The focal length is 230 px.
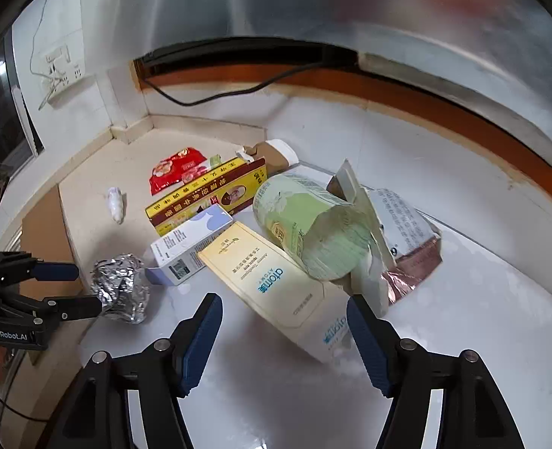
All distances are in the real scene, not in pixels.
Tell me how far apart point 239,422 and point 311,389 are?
2.54 inches

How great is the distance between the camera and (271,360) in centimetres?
16.8

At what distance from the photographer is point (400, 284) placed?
17.2 centimetres

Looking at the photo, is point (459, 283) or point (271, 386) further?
point (459, 283)

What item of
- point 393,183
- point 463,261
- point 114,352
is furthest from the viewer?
point 393,183

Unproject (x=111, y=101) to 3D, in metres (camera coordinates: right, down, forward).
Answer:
(-0.441, -0.342, 0.450)

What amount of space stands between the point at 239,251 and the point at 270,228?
0.110 ft

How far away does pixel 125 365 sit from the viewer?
0.059 meters

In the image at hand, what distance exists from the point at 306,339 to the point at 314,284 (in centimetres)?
4.0

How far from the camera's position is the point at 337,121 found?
0.867 ft

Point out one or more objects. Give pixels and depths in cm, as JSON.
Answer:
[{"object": "green packet", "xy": [312, 228], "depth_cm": 14.7}, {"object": "foil-lined bag", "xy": [410, 246], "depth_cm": 17.1}]

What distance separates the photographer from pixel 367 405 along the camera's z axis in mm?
133

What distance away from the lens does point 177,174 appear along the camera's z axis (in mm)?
336

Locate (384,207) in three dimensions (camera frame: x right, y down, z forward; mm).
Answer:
(100, -17, 201)

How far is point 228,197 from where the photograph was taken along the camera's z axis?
0.847ft

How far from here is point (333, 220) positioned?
0.147 metres

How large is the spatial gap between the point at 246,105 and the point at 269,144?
7.9 cm

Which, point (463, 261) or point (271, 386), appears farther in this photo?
point (463, 261)
